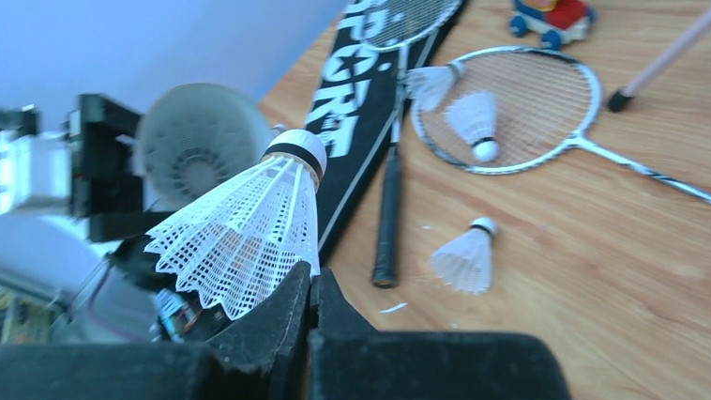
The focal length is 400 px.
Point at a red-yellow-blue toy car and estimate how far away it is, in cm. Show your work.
Location: (560, 19)
Endpoints: (508, 25), (592, 25)
Size in the image = 592 - 508 = 84 px
Actual size ≈ 10.3 cm
Distance = focal length * actual size / size in the image = 400 * 10.3 / 84 = 49.0 cm
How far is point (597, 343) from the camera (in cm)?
34.1
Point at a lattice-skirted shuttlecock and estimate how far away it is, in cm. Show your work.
Location: (431, 80)
Endpoints: (432, 66), (440, 103)
Size in the image = sqrt((440 - 432)^2 + (103 - 66)^2) = 38 px
Actual size ≈ 5.2 cm
Distance = focal length * actual size / size in the image = 400 * 5.2 / 38 = 54.7 cm
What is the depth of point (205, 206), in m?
0.158
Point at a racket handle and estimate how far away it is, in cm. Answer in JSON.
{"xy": [384, 276], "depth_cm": 45.4}
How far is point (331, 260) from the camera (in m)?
0.534
